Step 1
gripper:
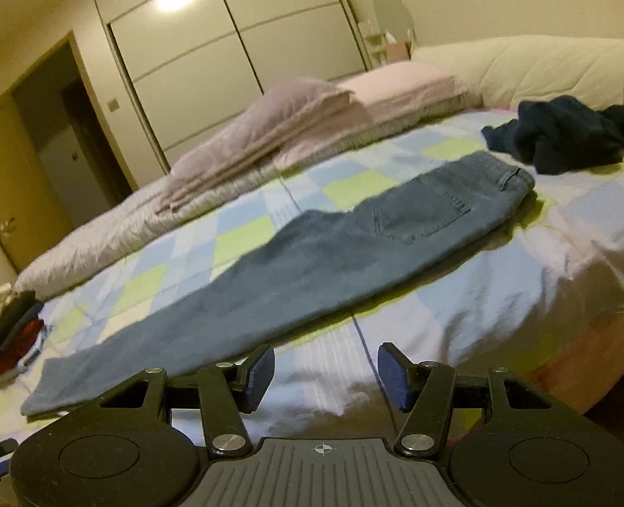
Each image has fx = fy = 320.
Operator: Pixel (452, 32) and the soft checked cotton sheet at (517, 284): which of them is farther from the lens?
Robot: pixel (452, 32)
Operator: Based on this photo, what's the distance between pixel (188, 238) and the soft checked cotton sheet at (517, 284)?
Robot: about 31.9 in
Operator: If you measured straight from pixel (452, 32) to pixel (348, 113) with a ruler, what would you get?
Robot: about 31.9 in
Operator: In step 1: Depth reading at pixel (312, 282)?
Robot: about 16.7 in
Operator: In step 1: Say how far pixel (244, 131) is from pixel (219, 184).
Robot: about 7.6 in
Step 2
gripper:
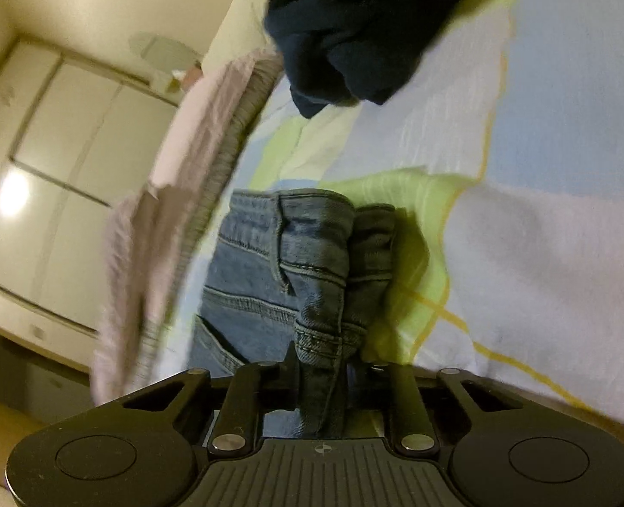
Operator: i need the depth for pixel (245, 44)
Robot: about 31.7 in
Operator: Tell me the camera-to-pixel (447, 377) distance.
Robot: about 3.2 in
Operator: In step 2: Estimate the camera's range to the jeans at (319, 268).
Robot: about 4.7 in
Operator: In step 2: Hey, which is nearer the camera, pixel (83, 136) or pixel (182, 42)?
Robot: pixel (182, 42)
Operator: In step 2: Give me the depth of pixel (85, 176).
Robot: about 67.2 in
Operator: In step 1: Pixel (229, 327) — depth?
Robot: about 15.6 in
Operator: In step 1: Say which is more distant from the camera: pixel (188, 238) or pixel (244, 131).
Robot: pixel (244, 131)
